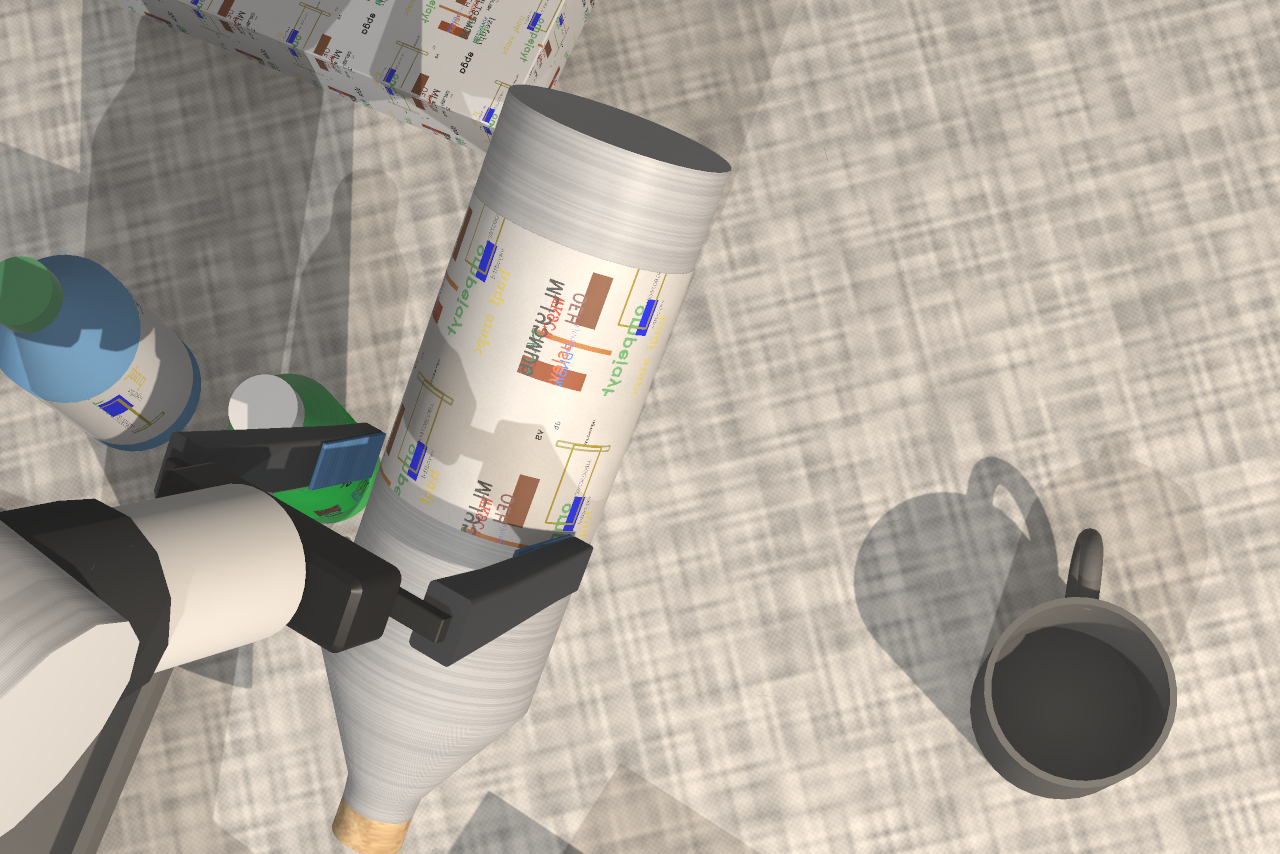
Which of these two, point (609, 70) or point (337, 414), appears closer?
point (337, 414)

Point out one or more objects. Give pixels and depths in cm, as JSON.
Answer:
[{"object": "bottle", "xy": [515, 420], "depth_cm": 78.5}]

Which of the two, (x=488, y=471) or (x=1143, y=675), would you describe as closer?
(x=488, y=471)

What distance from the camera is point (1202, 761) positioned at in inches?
38.41

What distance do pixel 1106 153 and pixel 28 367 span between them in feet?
1.70

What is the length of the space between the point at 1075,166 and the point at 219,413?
43.5 centimetres

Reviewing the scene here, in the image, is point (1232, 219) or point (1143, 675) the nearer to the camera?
point (1143, 675)

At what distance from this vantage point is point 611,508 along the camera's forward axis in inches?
40.28

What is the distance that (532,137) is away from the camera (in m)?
0.77

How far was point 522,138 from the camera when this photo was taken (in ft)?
2.52

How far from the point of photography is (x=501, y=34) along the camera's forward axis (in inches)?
40.46

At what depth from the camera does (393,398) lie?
3.424 ft

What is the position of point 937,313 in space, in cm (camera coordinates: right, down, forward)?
(14.3, -5.5, 103.3)

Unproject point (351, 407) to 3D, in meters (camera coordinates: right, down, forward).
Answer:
(-0.140, -0.009, 1.044)

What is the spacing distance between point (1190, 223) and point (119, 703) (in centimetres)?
56.1

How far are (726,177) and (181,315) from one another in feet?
1.24

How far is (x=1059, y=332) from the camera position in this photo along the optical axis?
102.6 centimetres

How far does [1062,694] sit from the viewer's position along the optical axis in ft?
3.23
